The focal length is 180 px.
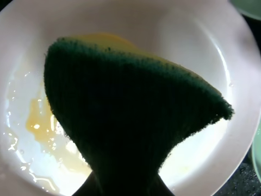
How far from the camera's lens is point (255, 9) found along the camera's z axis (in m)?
0.122

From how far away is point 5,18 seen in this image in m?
0.089

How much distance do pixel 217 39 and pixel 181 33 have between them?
0.027 m

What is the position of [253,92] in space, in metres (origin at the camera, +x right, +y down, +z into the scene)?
(0.092, -0.004, 0.136)

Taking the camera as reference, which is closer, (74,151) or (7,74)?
(7,74)

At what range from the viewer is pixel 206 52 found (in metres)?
0.125

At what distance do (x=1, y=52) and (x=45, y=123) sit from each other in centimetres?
5.1

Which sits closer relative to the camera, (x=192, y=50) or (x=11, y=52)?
(x=11, y=52)

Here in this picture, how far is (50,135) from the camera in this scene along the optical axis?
0.400ft

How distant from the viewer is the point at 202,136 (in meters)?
0.153

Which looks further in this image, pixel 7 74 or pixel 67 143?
pixel 67 143

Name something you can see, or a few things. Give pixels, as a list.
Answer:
- sponge [123, 114]

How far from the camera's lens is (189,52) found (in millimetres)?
123

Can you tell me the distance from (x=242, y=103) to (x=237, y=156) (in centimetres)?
5.0

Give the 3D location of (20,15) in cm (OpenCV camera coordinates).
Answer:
(-5.8, -4.4, 9.1)

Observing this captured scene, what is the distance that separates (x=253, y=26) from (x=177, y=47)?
5.9 centimetres

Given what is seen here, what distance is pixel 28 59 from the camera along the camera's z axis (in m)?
0.101

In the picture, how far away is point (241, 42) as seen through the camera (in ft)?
0.396
